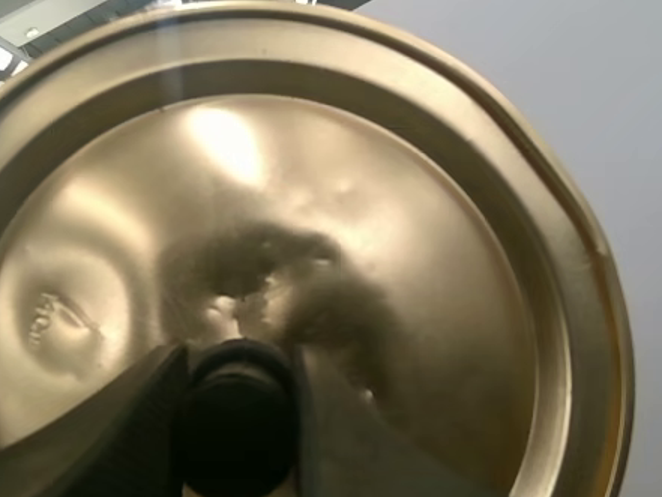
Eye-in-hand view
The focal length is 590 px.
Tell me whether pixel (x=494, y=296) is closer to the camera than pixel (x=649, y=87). Yes.
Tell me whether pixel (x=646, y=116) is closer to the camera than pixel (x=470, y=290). No.
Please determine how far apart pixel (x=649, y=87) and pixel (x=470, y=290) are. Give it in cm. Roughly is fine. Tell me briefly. The vector from pixel (x=649, y=87) to pixel (x=470, y=290) has a length of 47 centimeters.
